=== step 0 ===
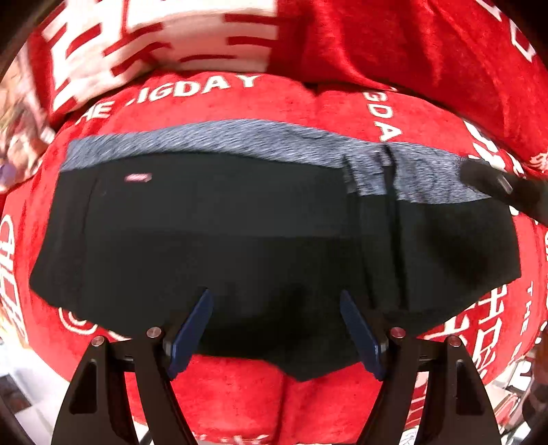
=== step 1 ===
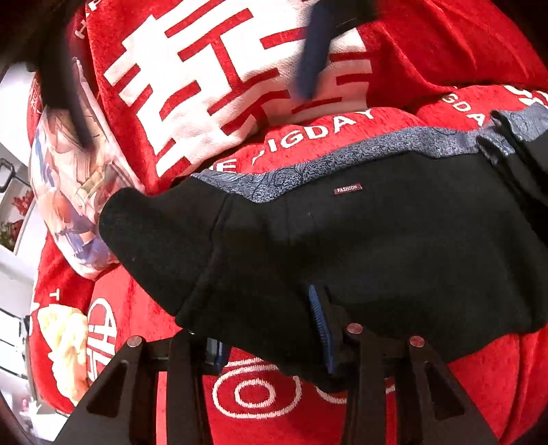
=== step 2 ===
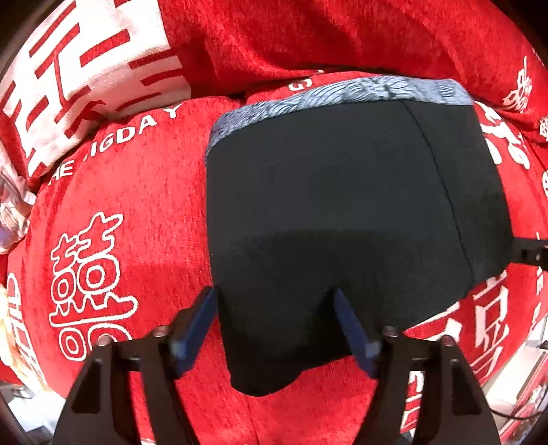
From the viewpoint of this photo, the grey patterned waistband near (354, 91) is thirteen centimetres away.
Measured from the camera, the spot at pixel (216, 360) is sixteen centimetres away.
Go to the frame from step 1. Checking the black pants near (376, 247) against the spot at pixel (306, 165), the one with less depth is the black pants near (376, 247).
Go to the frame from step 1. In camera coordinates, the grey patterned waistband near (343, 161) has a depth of sixteen centimetres.
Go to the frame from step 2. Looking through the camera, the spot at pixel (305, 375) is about fifteen centimetres away.
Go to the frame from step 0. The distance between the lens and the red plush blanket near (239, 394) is fifteen centimetres.
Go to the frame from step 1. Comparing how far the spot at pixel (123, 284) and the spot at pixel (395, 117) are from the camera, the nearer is the spot at pixel (395, 117).
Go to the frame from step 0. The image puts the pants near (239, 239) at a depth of sixteen centimetres.
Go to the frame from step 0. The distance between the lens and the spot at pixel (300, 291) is sixteen centimetres.
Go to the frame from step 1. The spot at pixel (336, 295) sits eleven centimetres from the camera.
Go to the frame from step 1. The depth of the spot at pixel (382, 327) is nine centimetres.
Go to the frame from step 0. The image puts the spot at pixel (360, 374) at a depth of sixteen centimetres.
